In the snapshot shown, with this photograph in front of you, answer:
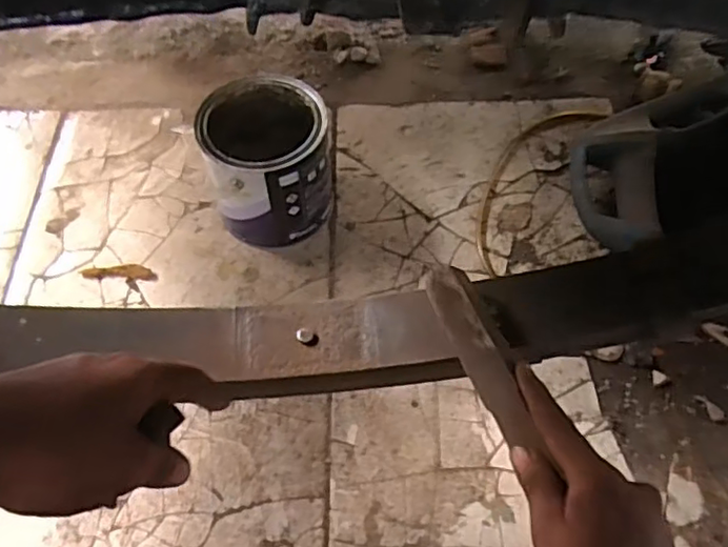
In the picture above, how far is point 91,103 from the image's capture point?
910mm

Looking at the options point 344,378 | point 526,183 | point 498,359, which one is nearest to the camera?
point 498,359

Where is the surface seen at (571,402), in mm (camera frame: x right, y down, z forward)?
(229, 142, 711)

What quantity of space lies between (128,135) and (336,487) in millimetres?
551

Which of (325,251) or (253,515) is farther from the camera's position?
(325,251)

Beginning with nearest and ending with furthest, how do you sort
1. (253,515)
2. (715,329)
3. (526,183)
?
(253,515) < (715,329) < (526,183)

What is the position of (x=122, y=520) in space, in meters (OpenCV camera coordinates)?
(-0.243, 0.248, 0.649)

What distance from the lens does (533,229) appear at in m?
0.813

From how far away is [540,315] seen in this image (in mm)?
478

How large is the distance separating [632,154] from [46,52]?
0.820 metres

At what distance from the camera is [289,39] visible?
968 mm

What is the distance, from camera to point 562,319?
0.477 meters

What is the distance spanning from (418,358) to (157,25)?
2.365ft

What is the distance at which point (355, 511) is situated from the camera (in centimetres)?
65.6

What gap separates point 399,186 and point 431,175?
4.6 centimetres

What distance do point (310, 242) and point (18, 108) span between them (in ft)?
1.516

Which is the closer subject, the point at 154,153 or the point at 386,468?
the point at 386,468

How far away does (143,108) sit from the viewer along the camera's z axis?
35.87 inches

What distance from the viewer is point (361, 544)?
2.090 feet

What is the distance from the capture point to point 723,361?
0.744 meters

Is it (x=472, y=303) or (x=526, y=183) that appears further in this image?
(x=526, y=183)

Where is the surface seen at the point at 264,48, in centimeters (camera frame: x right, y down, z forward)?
(-14.7, -33.3, 95.6)

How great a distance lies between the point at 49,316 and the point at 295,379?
0.178m
